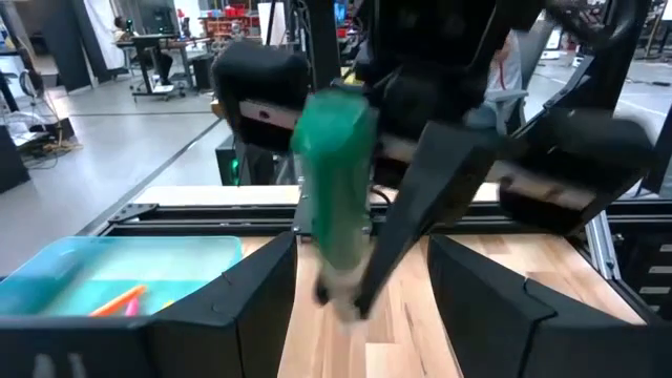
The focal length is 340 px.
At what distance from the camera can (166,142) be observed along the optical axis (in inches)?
145.68

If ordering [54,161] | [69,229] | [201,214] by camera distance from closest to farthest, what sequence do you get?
[201,214] → [69,229] → [54,161]

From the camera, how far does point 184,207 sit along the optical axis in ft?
2.034

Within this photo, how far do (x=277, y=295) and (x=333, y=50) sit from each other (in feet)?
1.454

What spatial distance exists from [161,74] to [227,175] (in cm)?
416.7

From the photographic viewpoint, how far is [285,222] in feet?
1.847

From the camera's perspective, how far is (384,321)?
0.390 m

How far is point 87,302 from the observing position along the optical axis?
432mm

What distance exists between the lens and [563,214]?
16.3 cm

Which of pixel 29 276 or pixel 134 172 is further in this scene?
pixel 134 172

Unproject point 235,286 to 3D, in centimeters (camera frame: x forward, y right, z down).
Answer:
(6.9, -2.1, 1.9)

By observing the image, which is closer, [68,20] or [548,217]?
[548,217]

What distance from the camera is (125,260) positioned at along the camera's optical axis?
476 mm

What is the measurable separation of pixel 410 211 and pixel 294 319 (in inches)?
12.58

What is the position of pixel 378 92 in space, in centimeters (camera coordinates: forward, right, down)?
(15.2, 1.8, -4.4)

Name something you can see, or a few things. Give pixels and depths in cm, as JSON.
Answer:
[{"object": "green marker", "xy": [334, 179], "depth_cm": 10.0}]

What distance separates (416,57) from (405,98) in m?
0.020

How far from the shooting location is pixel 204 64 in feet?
17.450
